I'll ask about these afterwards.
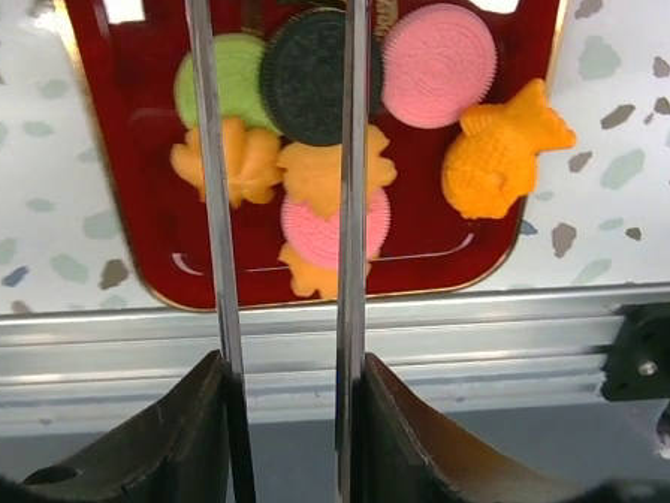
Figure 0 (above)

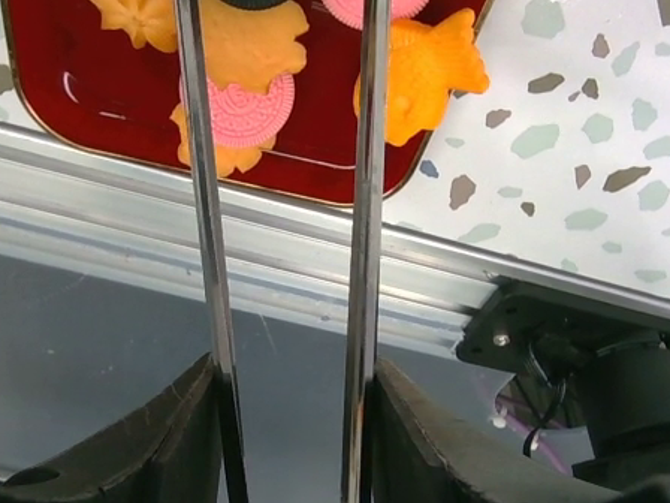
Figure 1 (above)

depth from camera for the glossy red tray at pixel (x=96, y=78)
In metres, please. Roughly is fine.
about 0.25 meters

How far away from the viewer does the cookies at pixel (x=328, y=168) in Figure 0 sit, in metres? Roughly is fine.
about 0.23 meters

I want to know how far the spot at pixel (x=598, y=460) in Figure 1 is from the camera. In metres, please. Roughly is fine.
about 0.31 meters

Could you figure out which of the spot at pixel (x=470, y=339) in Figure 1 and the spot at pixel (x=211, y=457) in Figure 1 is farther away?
the spot at pixel (x=470, y=339) in Figure 1

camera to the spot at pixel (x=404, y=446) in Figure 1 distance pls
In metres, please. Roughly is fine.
about 0.09 meters

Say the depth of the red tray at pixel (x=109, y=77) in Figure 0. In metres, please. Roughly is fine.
about 0.21 meters

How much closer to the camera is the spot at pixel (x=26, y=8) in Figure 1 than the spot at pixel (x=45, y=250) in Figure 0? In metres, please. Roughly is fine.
0.05 meters

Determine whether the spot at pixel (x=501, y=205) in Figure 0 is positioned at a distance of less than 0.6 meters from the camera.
yes

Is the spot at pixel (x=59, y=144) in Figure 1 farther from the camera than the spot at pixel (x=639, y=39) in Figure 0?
yes

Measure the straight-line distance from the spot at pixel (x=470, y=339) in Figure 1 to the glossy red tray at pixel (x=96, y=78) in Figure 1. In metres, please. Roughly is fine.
about 0.25 meters

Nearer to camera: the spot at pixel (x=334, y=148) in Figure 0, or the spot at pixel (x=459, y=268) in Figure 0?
the spot at pixel (x=334, y=148) in Figure 0

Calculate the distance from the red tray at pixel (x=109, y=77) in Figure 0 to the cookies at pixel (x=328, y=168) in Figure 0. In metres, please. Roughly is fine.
about 0.09 meters

